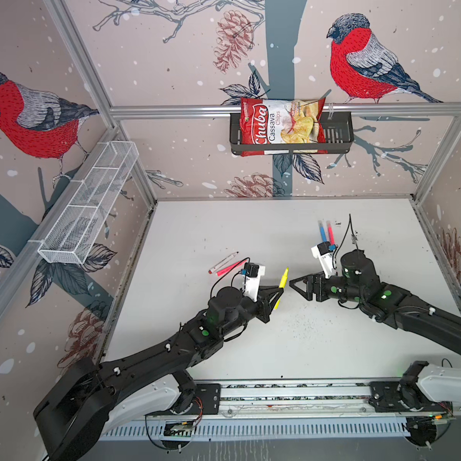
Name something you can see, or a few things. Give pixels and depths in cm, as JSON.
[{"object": "aluminium mounting rail", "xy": [241, 400], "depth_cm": 75.9}, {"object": "black wire basket", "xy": [339, 127], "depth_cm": 96.1}, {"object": "red cassava chips bag", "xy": [264, 120], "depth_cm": 89.0}]
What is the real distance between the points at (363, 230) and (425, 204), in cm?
37.7
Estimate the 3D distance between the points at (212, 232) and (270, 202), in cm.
31.4
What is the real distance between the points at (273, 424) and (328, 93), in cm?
99.5
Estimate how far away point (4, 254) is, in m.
0.60
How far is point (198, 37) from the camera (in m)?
0.81
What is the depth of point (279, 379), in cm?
78.9
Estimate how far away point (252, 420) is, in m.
0.72
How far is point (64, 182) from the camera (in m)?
0.77
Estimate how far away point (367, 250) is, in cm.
107.0
